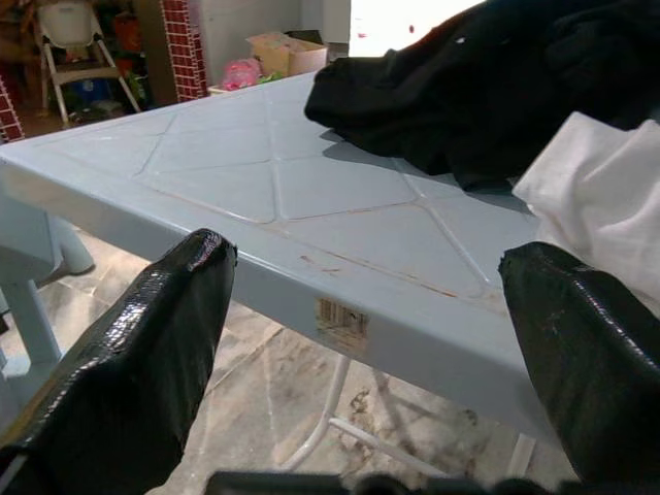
Prompt: Need the closer of the point at (538,189) and the point at (230,132) to the camera.
Response: The point at (538,189)

Prompt: How much more distant than the point at (405,286) is the point at (441,138)?
Response: About 111 mm

Prompt: Does the point at (435,211) or the point at (399,400) sit farther from the camera?
Response: The point at (399,400)

Prompt: Checking: how far is the point at (36,294) from my camera right now?
Response: About 754 mm

Prompt: Say how far the point at (36,294) is from the point at (538,189).
Response: About 839 mm

Prompt: Estimate the distance that separates the point at (230,132) and the point at (441,138).
Response: About 226 mm

